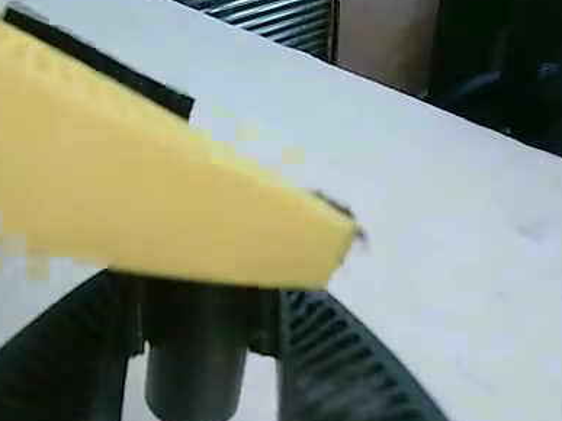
**Relative to the camera, is the point at (533, 112) nearer than the black sleeve near (193, 362)? (Y/N)**
N

**Camera-to-point at (295, 401) range, in centimeters?**
9.2

**As seen in the photo, which lies farther from the camera: the point at (446, 3) or the point at (73, 321)?**
point at (446, 3)

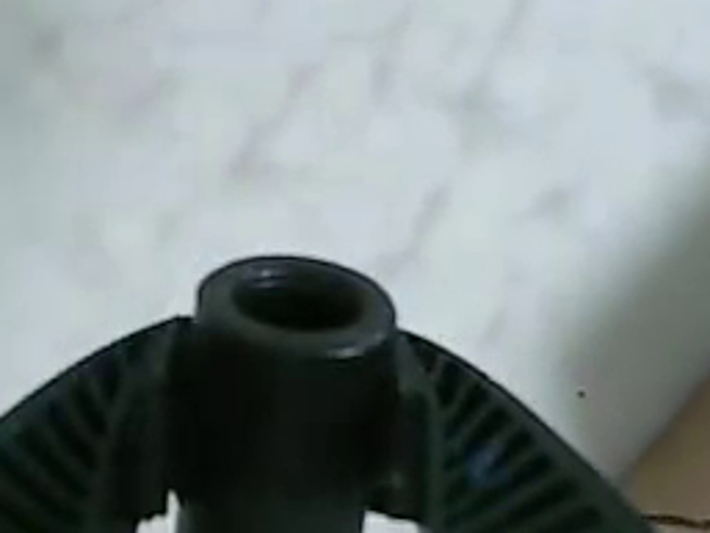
**Relative to the camera, is the black sleeve near (285, 490) nearer than the point at (559, 67)? (Y/N)**
Y

**Camera-to-point at (222, 45) range, in centimeters?**
22.9

**As seen in the photo, which lies farther from the camera: the point at (15, 128) or the point at (589, 343)?**
point at (589, 343)

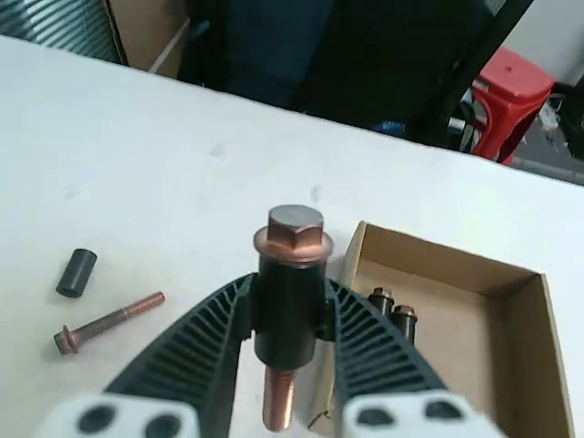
**Relative to the camera, is the point at (128, 253) nearer than the point at (561, 88)? (Y/N)**
Y

**Camera-to-box near (438, 261) range, in centimeters?**
34.4

**As seen in the photo, which lies farther from the camera: the point at (122, 354) or the point at (464, 23)?**
point at (464, 23)

